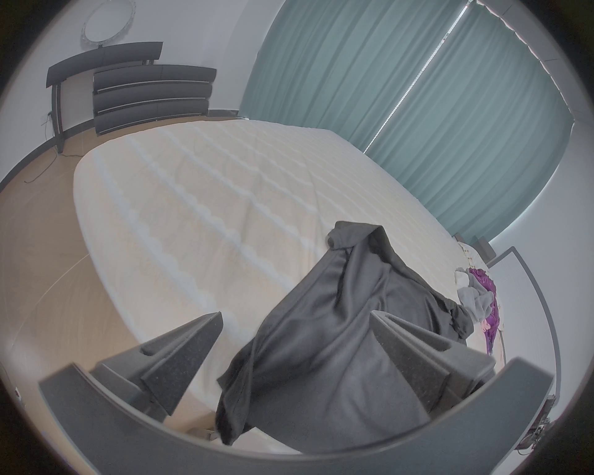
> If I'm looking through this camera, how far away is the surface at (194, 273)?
The depth is 14.8cm.
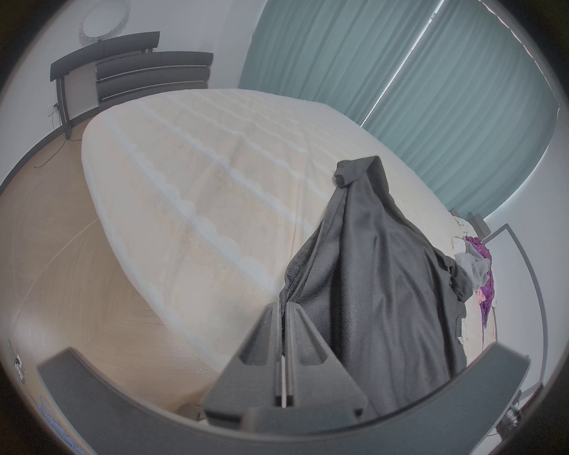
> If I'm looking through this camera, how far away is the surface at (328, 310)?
The depth is 11.7cm.
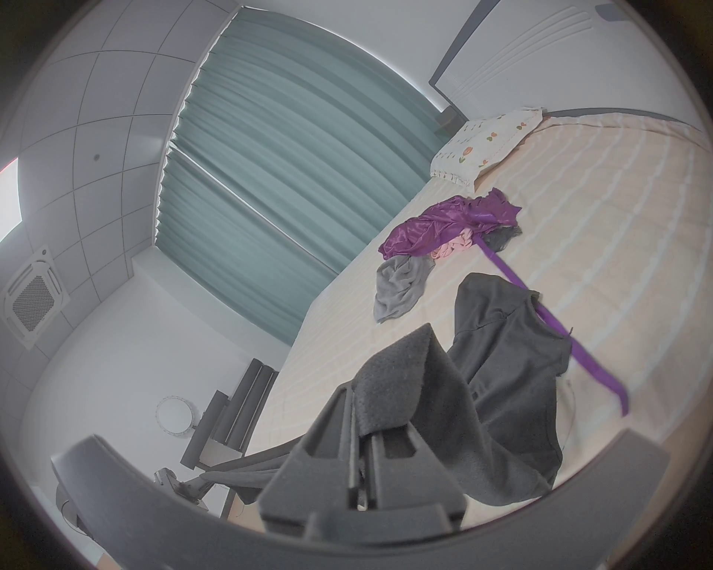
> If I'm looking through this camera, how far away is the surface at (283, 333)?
The depth is 272.4cm.
